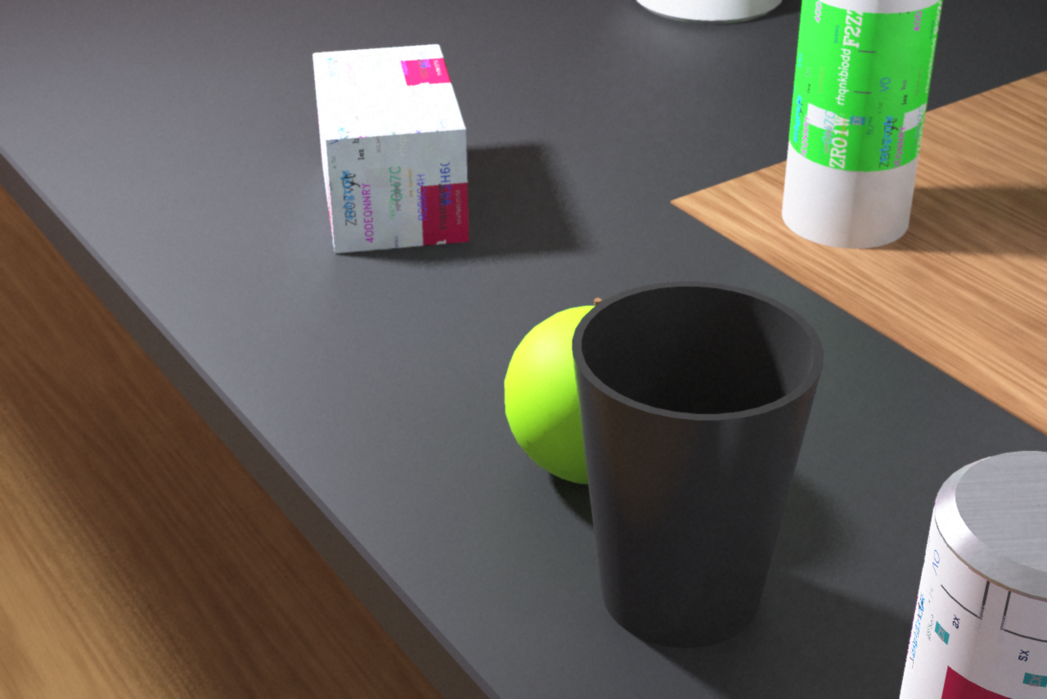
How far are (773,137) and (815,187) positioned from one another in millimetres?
115

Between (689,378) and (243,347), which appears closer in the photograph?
(689,378)

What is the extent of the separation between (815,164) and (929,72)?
0.064 m

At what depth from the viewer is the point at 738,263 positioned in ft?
2.352

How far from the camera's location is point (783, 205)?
2.462 feet

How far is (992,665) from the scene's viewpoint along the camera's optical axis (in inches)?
14.01

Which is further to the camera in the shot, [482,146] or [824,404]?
[482,146]

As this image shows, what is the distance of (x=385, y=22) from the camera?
964 millimetres

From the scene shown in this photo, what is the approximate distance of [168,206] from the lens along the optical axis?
0.766 metres

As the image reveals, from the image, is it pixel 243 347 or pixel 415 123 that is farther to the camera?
pixel 415 123

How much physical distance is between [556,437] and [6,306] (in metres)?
1.453

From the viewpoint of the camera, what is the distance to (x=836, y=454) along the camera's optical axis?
0.596m

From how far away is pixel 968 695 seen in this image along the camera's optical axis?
36.5cm

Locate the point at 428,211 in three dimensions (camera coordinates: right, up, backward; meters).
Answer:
(-0.044, 0.064, -0.721)

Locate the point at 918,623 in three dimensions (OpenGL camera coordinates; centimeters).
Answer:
(9.6, -6.7, -37.8)

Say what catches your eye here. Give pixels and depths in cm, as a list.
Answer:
- box [392,149]: 70.1 cm

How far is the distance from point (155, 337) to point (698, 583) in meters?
0.303

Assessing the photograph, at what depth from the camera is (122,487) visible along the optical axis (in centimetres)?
156.8
